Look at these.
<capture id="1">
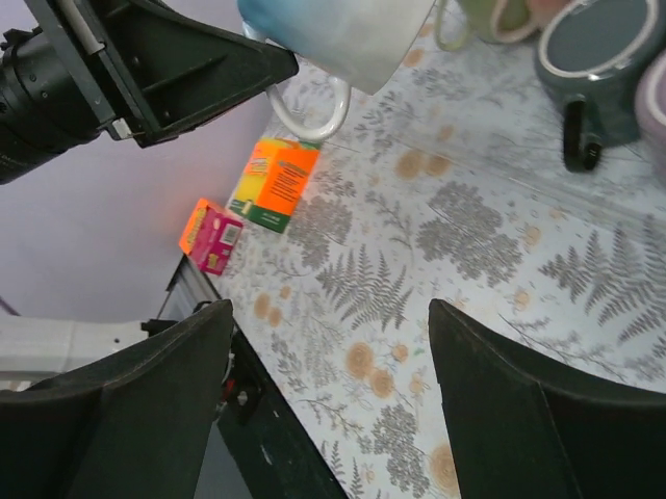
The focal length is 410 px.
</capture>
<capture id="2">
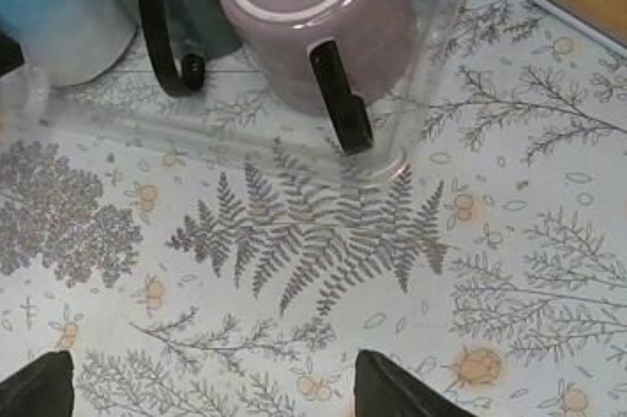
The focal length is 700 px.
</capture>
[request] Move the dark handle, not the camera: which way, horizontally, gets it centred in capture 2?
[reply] right
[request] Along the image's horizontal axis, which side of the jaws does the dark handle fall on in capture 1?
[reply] right
